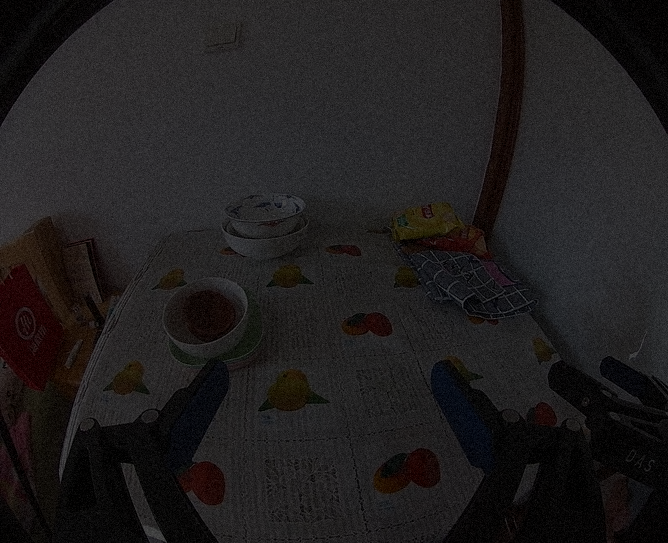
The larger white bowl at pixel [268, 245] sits 18.8 in from the camera.
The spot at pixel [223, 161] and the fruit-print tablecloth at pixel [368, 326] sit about 20.3 in from each other.
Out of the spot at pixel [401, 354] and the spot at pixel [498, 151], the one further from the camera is the spot at pixel [498, 151].
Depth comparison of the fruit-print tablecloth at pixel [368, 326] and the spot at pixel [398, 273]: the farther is the spot at pixel [398, 273].
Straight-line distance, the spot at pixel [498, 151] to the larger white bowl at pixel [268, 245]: 28.6 in.
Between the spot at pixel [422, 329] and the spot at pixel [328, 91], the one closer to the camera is the spot at pixel [422, 329].
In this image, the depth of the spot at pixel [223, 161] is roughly 21.3 in.
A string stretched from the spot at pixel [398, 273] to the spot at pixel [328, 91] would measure 18.4 in.
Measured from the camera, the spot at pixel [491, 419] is 2.5 in away.
